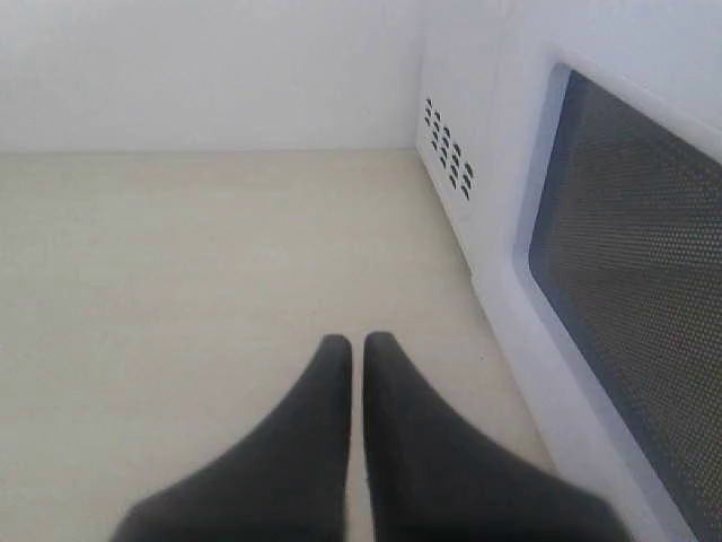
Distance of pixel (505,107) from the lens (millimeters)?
365

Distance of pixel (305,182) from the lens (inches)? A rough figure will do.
24

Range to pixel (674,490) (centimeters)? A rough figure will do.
22

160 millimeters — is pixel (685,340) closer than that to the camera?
nope

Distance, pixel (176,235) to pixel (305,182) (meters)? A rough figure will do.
0.16

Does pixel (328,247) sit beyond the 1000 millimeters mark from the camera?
nope

